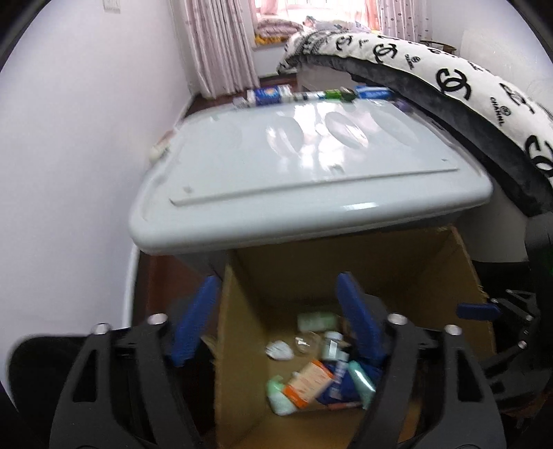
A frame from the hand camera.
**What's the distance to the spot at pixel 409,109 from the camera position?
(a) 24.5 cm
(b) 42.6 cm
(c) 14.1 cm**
b

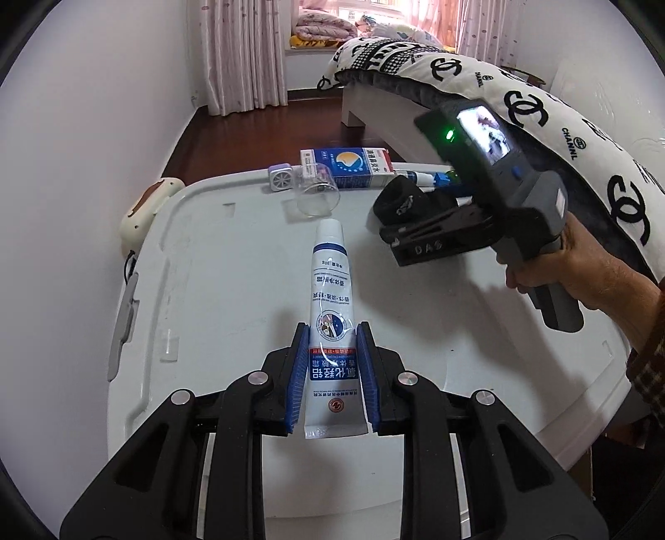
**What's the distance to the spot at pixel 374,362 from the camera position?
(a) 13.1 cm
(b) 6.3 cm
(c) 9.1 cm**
c

